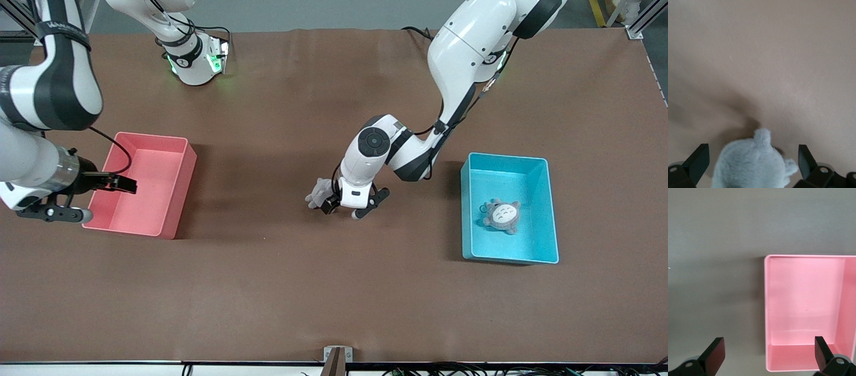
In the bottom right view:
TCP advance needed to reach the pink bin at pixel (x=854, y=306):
24 centimeters
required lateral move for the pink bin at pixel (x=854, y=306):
right
